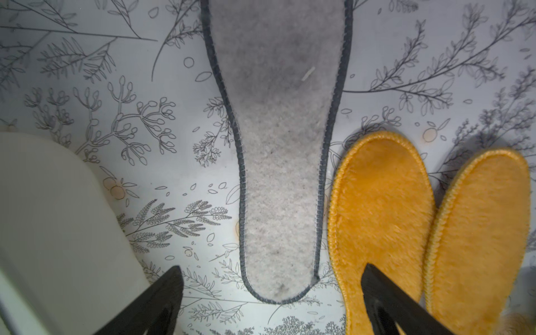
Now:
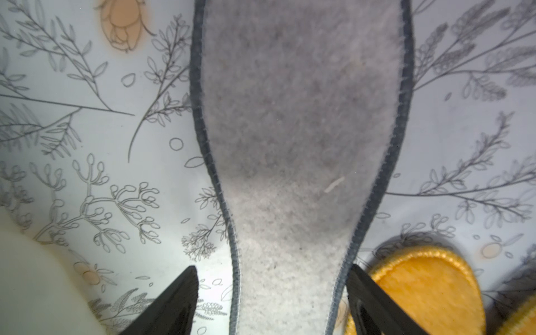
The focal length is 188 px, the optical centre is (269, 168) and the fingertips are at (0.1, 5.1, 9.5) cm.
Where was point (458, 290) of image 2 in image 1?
[407, 165]
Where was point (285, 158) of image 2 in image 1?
[272, 57]
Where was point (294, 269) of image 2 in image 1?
[286, 153]
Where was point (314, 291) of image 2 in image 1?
[304, 174]
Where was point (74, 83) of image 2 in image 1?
[112, 17]
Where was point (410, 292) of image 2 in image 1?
[371, 169]
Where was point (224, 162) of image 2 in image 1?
[228, 68]
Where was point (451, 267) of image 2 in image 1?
[400, 147]
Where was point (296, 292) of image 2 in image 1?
[290, 176]
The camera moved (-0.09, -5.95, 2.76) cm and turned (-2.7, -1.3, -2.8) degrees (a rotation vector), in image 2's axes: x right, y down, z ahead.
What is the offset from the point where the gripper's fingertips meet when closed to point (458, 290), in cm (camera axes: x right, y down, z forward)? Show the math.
Same point in image 1: (407, 165)
Lens distortion: small
With the camera's turn undone = (407, 165) rotated by (2.7, 1.3, 2.8) degrees = (414, 163)
Shift in y = 163 - 290 = -127 px
Pixels from centre = 163 - 168 = -5 px
Depth = (focal length * move down - pixels from centre * move ahead) / shift = (188 * (-5.95) - (-5) * 2.76) / (-127) = (-1118.6 - (-13.8)) / (-127) = -1104.8 / (-127) = 8.7 cm
Right of the camera ~ 8.8 cm
Down from the camera ~ 5.3 cm
Offset = (right, down, depth) - fingertips = (8.8, 5.3, 8.7) - (0.1, 5.1, 9.5) = (8.7, 0.2, -0.8) cm
If I closed now, would that point be between the fingertips? no
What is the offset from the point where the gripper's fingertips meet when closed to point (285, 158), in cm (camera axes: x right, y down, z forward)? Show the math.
Same point in image 1: (272, 57)
Lens distortion: small, but non-square pixels can throw off triangulation
Depth ~ 8.3 cm
Right of the camera = (x - centre x) * depth / focal length = (285 - 269) * 8.3 / 188 = 0.7 cm
Down from the camera = (y - centre y) * depth / focal length = (158 - 168) * 8.3 / 188 = -0.4 cm
Offset = (right, down, depth) - fingertips = (0.7, -0.4, 8.3) - (0.1, 5.1, 9.5) = (0.6, -5.5, -1.2) cm
If I closed now, would that point be between the fingertips? no
